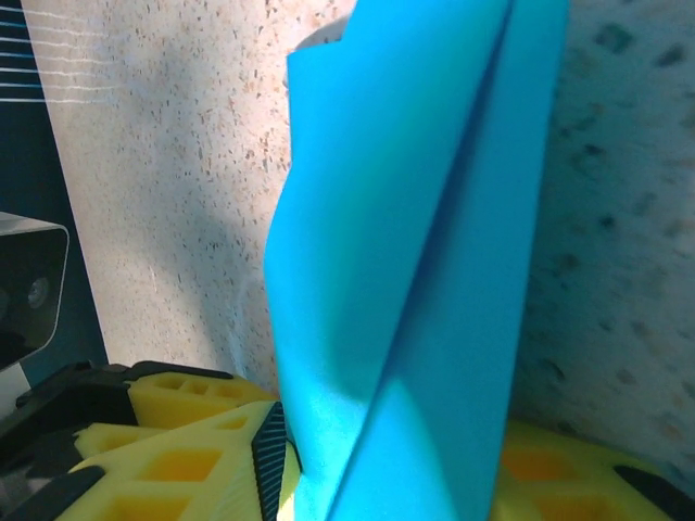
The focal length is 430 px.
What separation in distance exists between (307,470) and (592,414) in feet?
0.270

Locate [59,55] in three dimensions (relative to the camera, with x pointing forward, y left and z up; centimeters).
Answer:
(38.3, 26.4, 19.1)

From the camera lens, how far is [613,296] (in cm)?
6.4

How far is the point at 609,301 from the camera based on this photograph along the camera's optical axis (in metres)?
0.065

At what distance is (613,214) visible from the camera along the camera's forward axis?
0.203ft

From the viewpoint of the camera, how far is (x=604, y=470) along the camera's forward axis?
2.38 inches

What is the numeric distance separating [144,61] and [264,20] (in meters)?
0.118

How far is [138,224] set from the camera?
28.3 centimetres

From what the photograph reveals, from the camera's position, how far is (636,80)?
0.056 m

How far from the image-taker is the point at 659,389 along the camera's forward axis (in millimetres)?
62

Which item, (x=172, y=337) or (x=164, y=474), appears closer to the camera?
(x=164, y=474)

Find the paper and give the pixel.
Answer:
[413,217]

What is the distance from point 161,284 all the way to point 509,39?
0.256m

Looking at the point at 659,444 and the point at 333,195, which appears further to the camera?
the point at 333,195

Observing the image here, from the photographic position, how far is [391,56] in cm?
7.3

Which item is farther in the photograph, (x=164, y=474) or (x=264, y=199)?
(x=264, y=199)

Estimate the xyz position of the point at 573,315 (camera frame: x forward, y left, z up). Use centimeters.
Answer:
(6.9, -3.7, -0.8)
